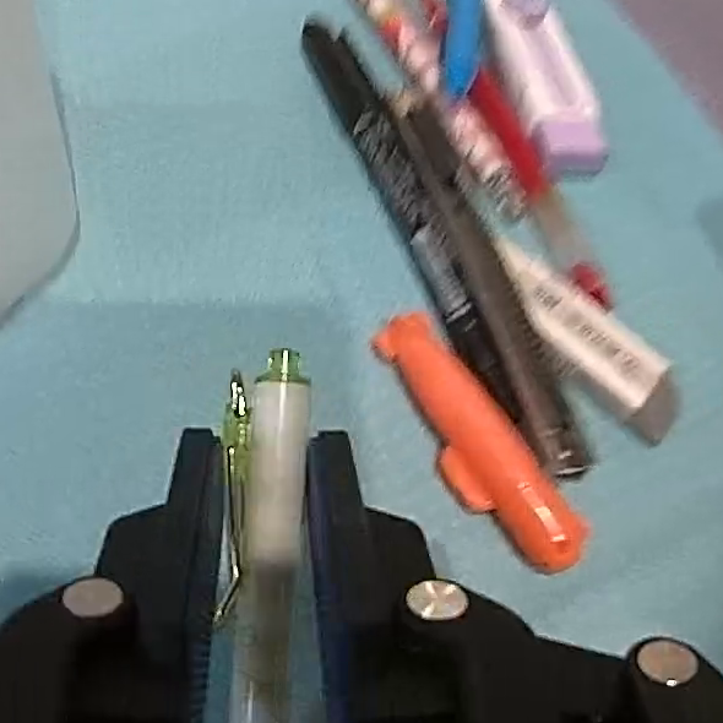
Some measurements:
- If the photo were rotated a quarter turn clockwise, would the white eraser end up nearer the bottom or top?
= bottom
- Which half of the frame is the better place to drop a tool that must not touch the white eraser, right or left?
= left
